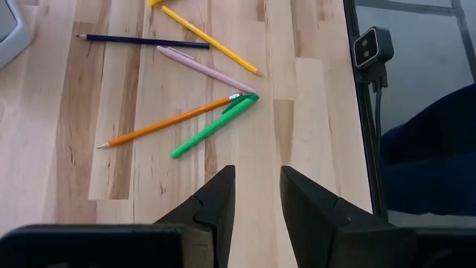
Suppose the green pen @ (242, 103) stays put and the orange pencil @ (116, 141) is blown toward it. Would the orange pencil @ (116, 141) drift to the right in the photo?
Yes
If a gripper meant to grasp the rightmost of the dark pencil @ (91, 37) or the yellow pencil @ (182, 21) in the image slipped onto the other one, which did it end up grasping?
The dark pencil
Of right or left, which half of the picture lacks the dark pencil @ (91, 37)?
Right
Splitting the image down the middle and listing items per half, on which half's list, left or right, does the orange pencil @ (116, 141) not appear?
Right
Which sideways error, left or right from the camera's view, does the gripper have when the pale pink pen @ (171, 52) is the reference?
Right
